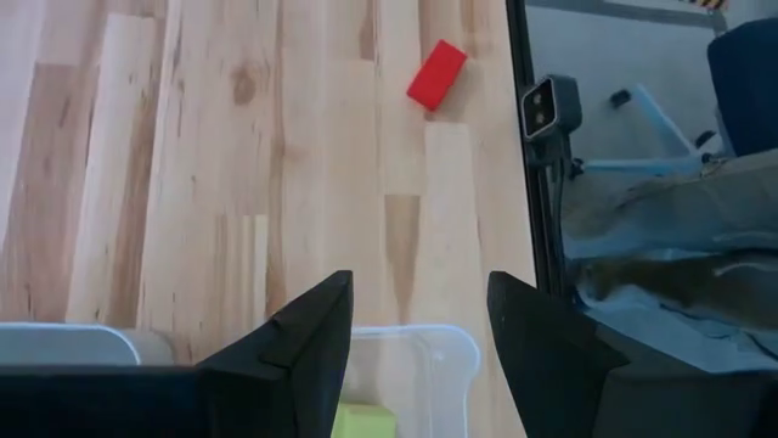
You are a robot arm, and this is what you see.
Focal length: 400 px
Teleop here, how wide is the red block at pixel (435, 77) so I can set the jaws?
About 0.032 m

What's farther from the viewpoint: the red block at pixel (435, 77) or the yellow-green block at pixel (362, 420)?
The red block

